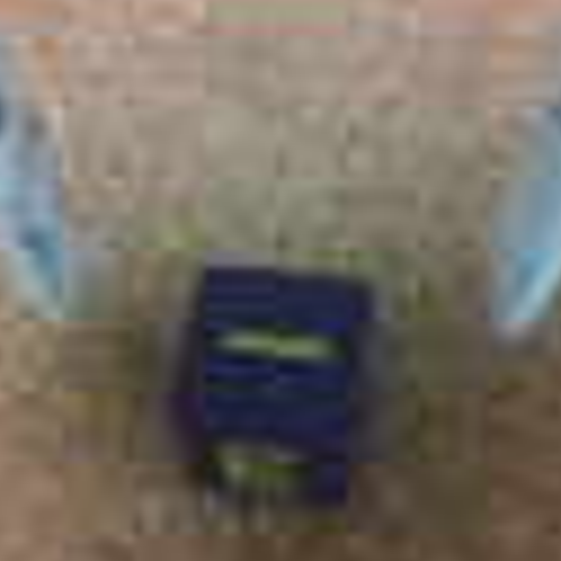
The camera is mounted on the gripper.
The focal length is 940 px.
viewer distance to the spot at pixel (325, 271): 8.9 inches.
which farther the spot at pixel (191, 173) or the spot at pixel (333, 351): The spot at pixel (191, 173).
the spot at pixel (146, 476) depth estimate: 7.9 inches.
